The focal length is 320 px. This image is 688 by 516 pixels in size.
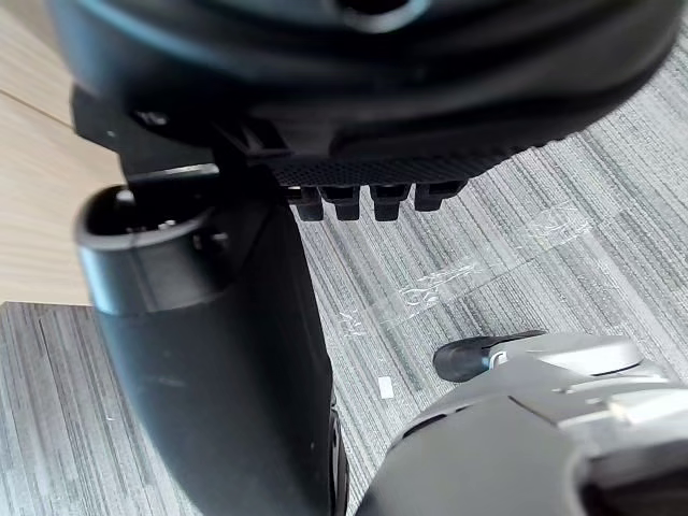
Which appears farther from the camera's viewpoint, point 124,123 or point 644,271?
point 644,271

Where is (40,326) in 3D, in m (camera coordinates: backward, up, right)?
(-0.900, -0.179, -0.868)

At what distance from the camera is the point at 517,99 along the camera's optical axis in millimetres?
48

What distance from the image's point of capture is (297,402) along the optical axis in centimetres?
6.2

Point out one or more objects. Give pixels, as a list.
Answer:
- pale wood panel (32, 183)

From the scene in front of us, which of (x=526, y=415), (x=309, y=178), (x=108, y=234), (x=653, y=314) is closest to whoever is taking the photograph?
(x=108, y=234)

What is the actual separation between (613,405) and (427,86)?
124 millimetres

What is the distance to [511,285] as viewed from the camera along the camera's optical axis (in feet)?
1.946

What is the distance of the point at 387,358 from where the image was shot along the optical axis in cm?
63.8

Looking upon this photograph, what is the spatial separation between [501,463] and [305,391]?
0.073 meters

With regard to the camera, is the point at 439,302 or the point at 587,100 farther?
the point at 439,302

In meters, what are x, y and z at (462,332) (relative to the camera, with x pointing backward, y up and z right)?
(-0.605, -0.131, 0.209)

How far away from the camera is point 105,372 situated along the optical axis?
810 mm

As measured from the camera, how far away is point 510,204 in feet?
2.020

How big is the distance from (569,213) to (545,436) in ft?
1.978

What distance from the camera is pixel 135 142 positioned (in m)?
0.047

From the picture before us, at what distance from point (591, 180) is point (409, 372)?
483 mm

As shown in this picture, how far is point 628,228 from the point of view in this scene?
556mm
